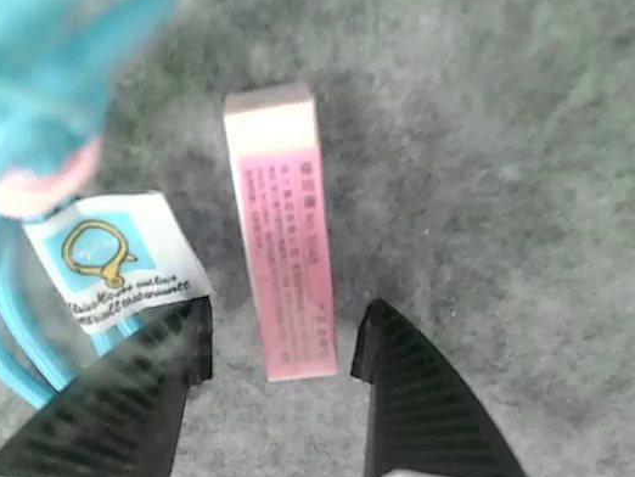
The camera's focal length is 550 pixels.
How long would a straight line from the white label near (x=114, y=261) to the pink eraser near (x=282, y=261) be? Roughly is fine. Roughly 0.04 m in a straight line.
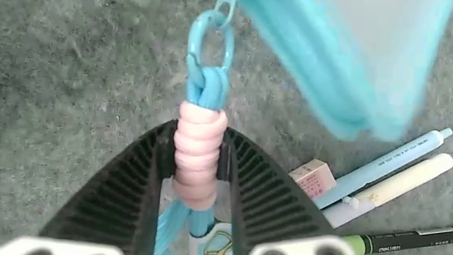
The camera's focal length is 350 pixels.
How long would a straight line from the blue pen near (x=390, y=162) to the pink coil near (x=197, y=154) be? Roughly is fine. Roughly 0.17 m in a straight line.
